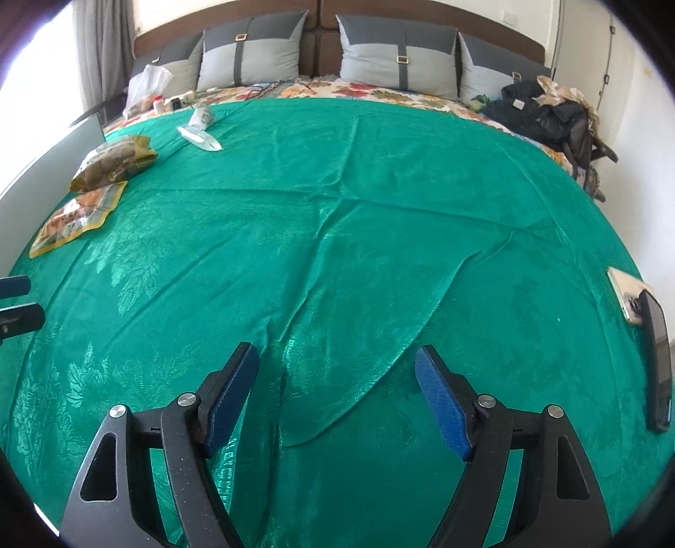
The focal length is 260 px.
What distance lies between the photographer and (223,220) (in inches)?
7.19

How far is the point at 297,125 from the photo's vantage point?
31.6 cm

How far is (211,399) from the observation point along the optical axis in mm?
73

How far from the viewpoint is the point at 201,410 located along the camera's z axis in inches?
2.67

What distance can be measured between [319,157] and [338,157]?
20mm

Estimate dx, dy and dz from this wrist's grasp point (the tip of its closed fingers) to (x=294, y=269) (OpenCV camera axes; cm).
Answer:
(-2.5, -4.2, 2.5)

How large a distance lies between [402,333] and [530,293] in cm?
10.6

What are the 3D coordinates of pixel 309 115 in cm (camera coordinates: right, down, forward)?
(-3.8, -25.4, 34.8)

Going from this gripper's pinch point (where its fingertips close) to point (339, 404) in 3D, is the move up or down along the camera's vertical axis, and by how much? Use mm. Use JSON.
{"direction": "down", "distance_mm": 19}

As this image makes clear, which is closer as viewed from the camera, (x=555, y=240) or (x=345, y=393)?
(x=345, y=393)

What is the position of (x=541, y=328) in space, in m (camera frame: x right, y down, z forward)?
(0.136, 0.033, 0.128)

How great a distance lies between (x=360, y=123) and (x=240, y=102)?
0.302m

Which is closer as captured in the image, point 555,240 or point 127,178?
point 555,240

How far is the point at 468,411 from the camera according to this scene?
0.066 meters

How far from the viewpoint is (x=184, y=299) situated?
0.137m

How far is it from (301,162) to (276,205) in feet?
0.254

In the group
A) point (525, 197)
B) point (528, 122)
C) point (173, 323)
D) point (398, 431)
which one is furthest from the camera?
point (528, 122)

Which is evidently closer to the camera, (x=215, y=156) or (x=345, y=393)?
(x=345, y=393)

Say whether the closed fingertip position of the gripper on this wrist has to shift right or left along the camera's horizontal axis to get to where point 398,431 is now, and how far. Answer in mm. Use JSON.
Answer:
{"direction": "right", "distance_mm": 27}

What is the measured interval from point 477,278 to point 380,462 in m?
0.125

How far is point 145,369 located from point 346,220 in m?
0.163

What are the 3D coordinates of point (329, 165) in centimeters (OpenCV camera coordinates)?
(-0.4, -11.0, 23.7)

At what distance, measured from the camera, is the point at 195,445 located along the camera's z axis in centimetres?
5.3

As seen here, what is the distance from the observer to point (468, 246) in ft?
0.562

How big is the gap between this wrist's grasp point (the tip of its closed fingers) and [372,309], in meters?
0.029

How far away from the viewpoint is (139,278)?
145mm

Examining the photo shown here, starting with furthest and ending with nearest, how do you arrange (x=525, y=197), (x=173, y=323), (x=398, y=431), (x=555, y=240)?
(x=525, y=197) → (x=555, y=240) → (x=173, y=323) → (x=398, y=431)
